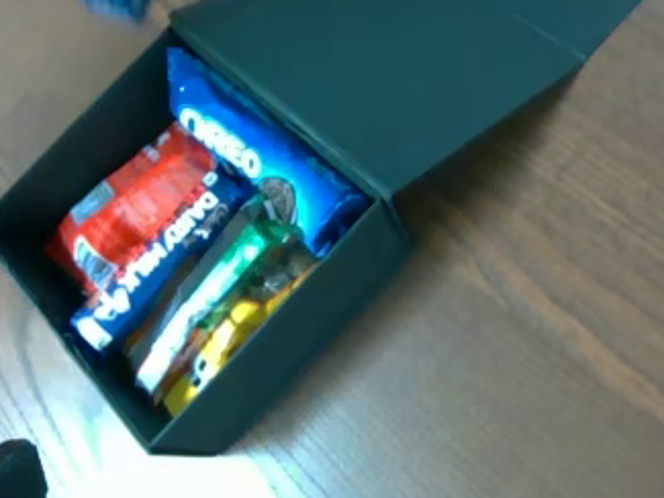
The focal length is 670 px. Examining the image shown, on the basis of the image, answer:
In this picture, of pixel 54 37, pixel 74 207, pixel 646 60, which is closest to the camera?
pixel 646 60

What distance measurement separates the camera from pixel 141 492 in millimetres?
420

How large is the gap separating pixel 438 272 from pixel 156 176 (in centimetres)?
18.8

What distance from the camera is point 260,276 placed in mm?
368

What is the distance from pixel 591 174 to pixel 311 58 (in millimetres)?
185

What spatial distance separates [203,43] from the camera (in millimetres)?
410

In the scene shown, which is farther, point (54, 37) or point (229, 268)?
point (54, 37)

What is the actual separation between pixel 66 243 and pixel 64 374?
0.095 metres

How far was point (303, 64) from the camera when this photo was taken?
0.403 metres

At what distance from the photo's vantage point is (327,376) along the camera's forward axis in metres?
0.408

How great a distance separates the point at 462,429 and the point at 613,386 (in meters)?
0.087

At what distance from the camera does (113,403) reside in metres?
0.354

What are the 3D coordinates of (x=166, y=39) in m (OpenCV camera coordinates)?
(-0.106, -0.135, 0.431)

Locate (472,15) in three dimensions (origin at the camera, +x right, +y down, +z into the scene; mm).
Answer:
(96, -159, 445)

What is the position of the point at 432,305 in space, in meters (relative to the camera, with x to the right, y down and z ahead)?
(0.061, 0.034, 0.403)

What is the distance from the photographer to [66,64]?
55.3cm

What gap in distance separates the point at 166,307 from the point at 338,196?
0.384ft

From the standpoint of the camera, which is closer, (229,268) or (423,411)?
(229,268)

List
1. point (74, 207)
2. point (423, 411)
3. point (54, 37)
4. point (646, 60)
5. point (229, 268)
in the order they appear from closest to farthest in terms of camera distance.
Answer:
point (229, 268) → point (423, 411) → point (646, 60) → point (74, 207) → point (54, 37)

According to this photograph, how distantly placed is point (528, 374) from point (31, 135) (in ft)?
1.386

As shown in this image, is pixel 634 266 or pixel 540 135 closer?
pixel 634 266

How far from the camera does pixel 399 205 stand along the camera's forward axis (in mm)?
429

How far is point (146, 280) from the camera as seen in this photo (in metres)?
0.376
